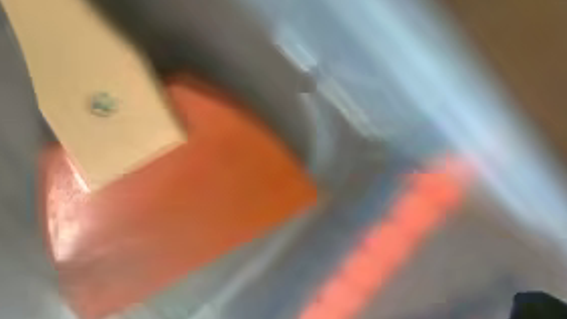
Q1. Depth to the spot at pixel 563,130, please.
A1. 10.8 inches

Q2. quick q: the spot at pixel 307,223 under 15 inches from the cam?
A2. yes

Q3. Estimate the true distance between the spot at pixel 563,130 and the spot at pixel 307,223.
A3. 4.2 inches

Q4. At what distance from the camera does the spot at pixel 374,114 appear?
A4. 9.7 inches

